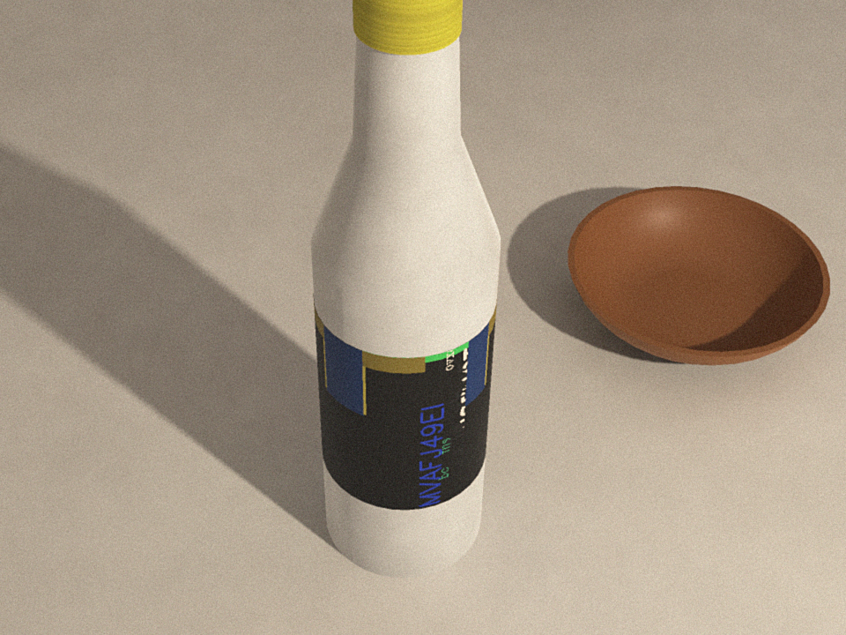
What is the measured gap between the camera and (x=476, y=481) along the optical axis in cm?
46.9

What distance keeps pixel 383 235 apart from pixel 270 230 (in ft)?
0.84

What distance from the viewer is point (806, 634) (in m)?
0.47

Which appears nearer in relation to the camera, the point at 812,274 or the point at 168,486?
the point at 168,486

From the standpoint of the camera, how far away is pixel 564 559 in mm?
490

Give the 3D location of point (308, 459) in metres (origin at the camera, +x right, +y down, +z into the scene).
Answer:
(-0.046, 0.057, 0.524)

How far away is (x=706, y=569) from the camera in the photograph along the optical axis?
488 millimetres

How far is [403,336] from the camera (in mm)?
398

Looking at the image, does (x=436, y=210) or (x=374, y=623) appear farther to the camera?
(x=374, y=623)

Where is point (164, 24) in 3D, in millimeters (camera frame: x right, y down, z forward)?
(-153, -173, 769)

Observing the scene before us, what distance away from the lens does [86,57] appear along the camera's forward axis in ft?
2.43

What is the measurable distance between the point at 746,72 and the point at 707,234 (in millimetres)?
168

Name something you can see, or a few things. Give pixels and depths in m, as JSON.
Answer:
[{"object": "bottle", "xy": [404, 302], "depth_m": 0.389}]

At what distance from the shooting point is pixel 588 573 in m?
0.49

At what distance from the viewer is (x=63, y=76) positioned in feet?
2.38

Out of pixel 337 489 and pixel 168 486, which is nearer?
pixel 337 489

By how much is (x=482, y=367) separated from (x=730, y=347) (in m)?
0.18

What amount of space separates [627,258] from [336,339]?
23.4cm
